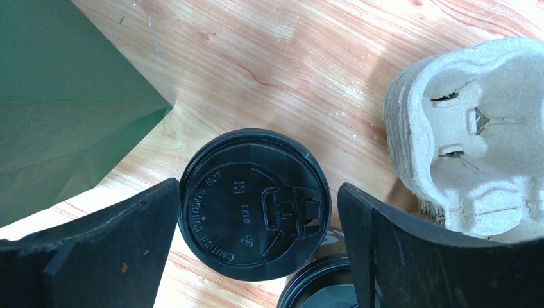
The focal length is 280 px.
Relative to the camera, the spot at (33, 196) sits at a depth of 16.9cm.
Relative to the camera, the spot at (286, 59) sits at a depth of 23.8cm.
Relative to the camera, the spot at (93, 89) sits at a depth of 13.9cm.
